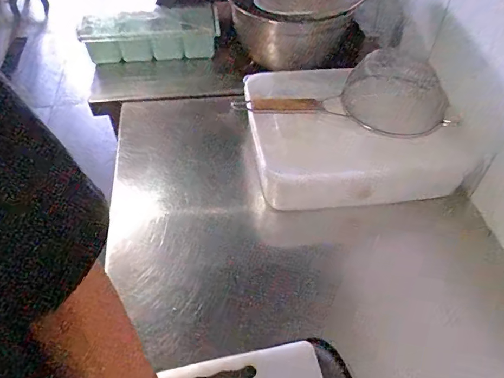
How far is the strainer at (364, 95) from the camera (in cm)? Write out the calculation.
Edge pixels: (231, 102), (457, 122)
Physical size ≈ 39.0 cm
Apparent size = √((457 − 231)² + (122 − 102)²) = 227 px
Focal length ≈ 410 px
Depth = focal length × physical size ÷ apparent size = 410 × 39.0 ÷ 227 = 70.4 cm
